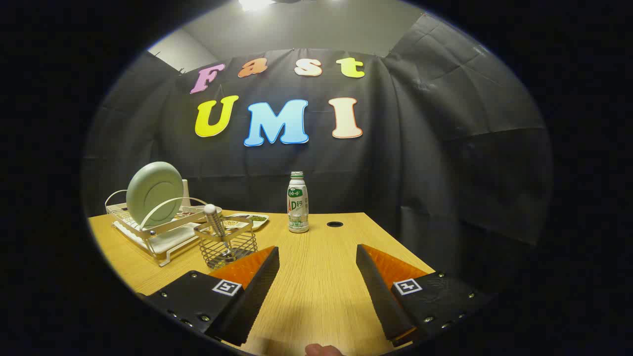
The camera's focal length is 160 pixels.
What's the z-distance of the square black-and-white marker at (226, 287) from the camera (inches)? 2.4 in
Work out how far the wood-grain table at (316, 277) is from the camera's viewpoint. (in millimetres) 215 mm
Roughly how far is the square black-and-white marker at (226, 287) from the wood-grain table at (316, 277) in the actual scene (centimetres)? 19.0 cm
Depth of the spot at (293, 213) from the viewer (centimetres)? 43.7 cm
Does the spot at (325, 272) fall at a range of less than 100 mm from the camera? No
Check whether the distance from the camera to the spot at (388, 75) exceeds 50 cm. Yes
